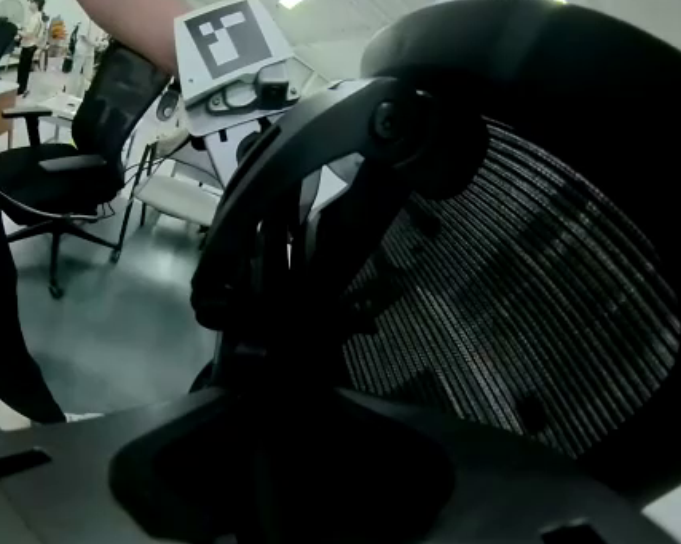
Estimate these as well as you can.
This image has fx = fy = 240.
Measured from the camera, the farther of the spot at column 149, row 318 and the spot at column 181, row 284 is the spot at column 181, row 284.
The front-to-back separation from the spot at column 142, row 339 back to the spot at column 201, row 157 is 315 mm.
Seen from the camera, the spot at column 407, row 244 lies at a depth of 1624 mm.
The spot at column 182, row 200 has a depth from the camera of 964 mm.
The distance between the camera and the spot at column 98, row 125 comes out to 583 mm.
